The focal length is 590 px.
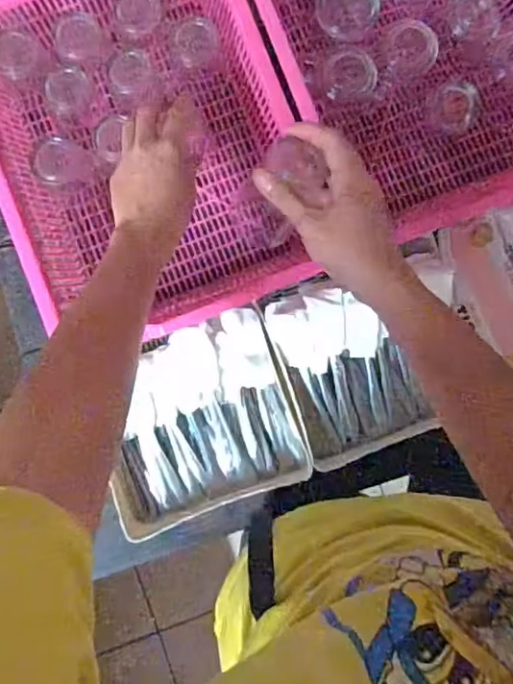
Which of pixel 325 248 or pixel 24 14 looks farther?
pixel 24 14

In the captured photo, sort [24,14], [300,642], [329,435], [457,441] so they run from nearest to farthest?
[300,642] → [457,441] → [24,14] → [329,435]

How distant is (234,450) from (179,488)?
77 millimetres

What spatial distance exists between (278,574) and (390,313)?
25.1 cm

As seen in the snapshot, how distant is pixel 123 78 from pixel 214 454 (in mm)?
426

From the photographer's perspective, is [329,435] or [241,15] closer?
[241,15]

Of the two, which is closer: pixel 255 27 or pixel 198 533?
pixel 255 27

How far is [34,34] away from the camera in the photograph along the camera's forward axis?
0.570m

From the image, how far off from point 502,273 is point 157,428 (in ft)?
1.349

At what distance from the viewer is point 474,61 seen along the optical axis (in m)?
0.654

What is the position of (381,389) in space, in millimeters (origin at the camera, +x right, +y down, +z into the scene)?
(139, 50, 675)

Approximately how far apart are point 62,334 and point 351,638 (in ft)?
0.891

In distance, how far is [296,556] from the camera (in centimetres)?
55.1

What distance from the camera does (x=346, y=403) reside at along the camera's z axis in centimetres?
67.9

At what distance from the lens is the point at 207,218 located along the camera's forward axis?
66.9 cm

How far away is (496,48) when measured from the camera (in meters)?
0.641

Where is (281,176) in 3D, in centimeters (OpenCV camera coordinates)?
(2.1, -14.1, 48.8)

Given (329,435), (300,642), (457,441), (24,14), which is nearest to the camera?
(300,642)

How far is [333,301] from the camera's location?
627mm

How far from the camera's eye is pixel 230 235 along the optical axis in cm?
67.6

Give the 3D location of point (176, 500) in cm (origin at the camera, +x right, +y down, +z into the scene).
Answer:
(-9.2, 17.7, 69.7)

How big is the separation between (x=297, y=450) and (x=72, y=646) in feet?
1.349

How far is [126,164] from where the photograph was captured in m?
0.536
